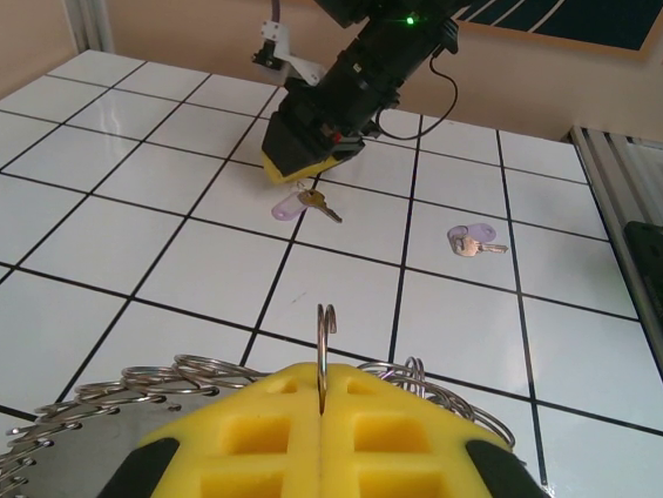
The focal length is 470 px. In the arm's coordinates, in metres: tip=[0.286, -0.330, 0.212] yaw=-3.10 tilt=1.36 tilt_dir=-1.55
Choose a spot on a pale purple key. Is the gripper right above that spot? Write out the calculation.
Pale purple key: pixel (290, 207)
Where the gripper would land: below the picture
Error right in the picture ≈ -0.012 m
Error up in the picture ≈ 0.308 m
Picture right, in the arm's axes = (cos(yaw), sin(yaw)) = (cos(-3.10), sin(-3.10)) = (-0.999, -0.042)
Picture up, in the arm's axes = (-sin(yaw), cos(yaw)) = (0.042, -0.999)
Move = error right * picture right + error up * picture up = -0.012 * (-0.999, -0.042) + 0.308 * (0.042, -0.999) = (0.025, -0.307) m
New position = tip + move = (0.286, -0.330) + (0.025, -0.307) = (0.311, -0.637) m
Distance to move = sqrt(0.025^2 + (-0.307)^2) = 0.308 m
Lined up (within 0.02 m)? 0.308 >= 0.02, so no
